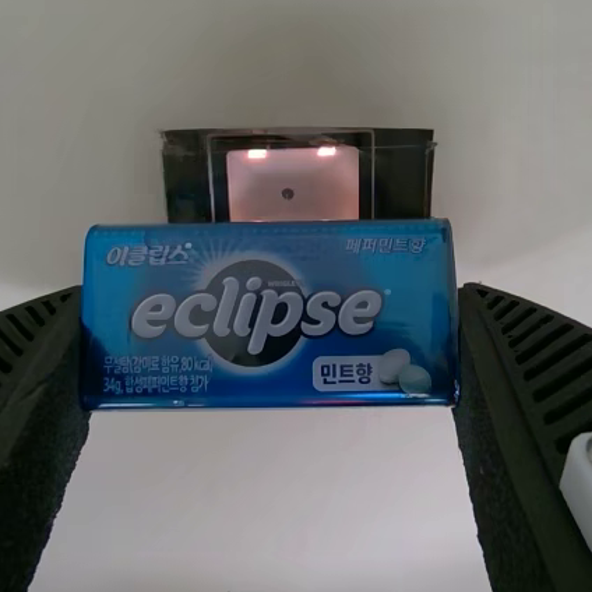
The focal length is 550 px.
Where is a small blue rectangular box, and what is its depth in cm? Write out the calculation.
Position in the image: (299, 313)
Edge pixels: (82, 317), (456, 311)
Span in pixels = √((456 − 82)² + (317 − 311)²) = 374 px
True span ≈ 7.3 cm
Distance from the camera = focal length × true span / span in pixels = 550 × 7.3 / 374 = 10.7 cm
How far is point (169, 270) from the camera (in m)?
0.106
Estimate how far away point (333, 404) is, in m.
0.103
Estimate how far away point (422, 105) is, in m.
0.136
